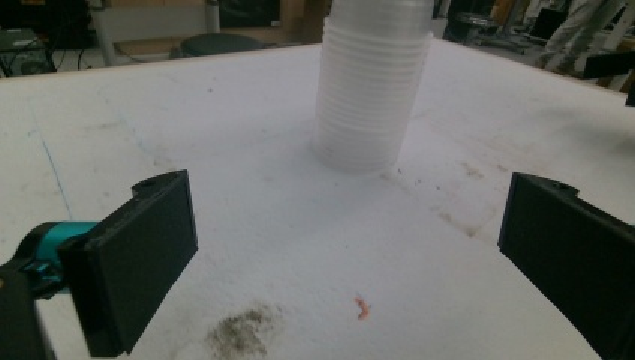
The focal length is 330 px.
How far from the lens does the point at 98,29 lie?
1431 mm

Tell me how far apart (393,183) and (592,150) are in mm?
234

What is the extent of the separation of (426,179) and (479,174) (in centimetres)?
5.0

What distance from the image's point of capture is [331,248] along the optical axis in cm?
17.9

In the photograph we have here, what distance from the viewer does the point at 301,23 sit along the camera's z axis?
105.43 inches

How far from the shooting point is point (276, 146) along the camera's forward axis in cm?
25.9

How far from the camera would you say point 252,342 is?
0.435 feet

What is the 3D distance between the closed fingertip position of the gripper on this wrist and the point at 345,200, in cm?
10.1

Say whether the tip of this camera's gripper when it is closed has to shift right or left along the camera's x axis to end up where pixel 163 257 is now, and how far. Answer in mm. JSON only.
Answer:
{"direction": "left", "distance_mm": 46}

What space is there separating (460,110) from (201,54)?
97.9cm

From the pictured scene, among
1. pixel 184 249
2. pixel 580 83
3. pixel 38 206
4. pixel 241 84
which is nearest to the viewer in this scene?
pixel 184 249

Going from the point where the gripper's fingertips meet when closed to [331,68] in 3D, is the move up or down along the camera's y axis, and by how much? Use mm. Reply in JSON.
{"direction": "up", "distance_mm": 80}

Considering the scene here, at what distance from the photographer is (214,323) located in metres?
0.137

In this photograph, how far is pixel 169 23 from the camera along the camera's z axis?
1640 mm

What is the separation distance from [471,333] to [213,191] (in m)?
0.161

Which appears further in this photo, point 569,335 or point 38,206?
point 38,206

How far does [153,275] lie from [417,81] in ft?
0.651

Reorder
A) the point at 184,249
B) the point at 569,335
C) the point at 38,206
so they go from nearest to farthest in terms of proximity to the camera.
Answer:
the point at 184,249
the point at 569,335
the point at 38,206

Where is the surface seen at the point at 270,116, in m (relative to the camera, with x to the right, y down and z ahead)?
(-0.044, -0.059, 0.299)

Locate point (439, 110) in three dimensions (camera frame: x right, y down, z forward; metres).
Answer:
(0.134, -0.077, 0.358)

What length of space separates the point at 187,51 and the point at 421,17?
1.116 meters

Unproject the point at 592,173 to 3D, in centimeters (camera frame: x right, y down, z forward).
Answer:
(24.1, -0.6, 28.2)

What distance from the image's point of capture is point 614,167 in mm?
296

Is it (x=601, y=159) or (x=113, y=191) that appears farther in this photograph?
(x=601, y=159)

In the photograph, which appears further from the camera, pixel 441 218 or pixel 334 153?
pixel 334 153

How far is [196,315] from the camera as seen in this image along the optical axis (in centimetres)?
13.9

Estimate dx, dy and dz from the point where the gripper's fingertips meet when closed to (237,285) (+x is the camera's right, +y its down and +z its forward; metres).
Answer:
(-0.048, 0.042, 0.040)
